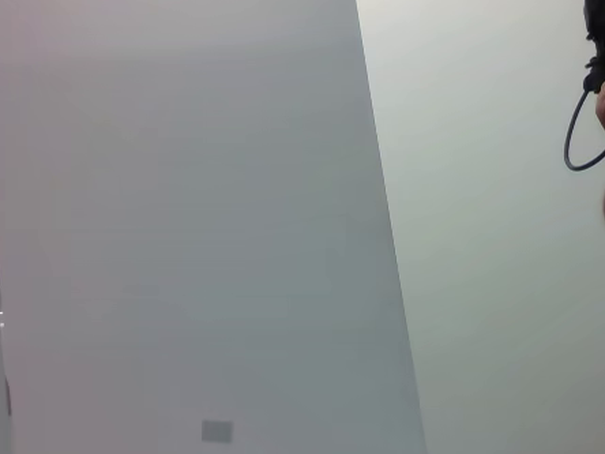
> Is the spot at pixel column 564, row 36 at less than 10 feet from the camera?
yes
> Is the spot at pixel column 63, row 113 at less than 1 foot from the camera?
no
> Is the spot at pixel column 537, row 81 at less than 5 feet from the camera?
no
